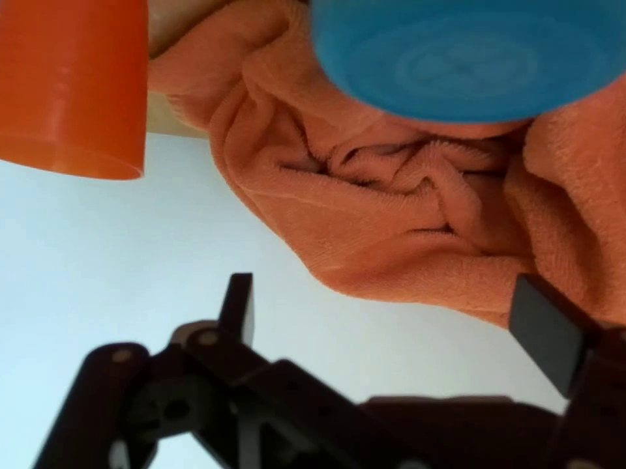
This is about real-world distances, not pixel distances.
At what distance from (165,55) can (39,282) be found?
33.3 cm

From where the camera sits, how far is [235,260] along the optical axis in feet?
1.626

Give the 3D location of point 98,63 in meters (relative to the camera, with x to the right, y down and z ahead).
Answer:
(-0.087, -0.069, 0.191)

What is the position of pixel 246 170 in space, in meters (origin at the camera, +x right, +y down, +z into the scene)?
(-0.039, -0.038, 0.280)

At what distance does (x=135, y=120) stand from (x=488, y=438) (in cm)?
18.6

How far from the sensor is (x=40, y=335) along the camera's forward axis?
0.490 meters

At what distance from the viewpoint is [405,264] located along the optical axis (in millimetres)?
297

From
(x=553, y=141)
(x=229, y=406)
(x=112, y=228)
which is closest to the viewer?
(x=229, y=406)

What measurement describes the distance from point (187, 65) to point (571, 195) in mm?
206

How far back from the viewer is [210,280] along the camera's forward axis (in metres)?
0.493

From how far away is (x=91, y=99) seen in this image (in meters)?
0.187

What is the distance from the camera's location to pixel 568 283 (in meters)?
0.240

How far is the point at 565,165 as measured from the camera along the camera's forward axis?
0.711 feet

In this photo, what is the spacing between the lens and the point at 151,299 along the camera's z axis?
491 millimetres

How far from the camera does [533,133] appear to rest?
0.234m

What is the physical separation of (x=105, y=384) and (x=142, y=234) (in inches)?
16.47

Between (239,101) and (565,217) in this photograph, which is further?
(239,101)

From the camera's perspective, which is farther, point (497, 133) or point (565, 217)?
point (497, 133)

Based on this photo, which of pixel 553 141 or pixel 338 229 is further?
pixel 338 229

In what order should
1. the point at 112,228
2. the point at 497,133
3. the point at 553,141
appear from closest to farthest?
the point at 553,141 < the point at 497,133 < the point at 112,228

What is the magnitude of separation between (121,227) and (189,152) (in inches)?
4.11

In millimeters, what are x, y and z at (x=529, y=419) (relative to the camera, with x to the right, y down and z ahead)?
(40, 35, 92)
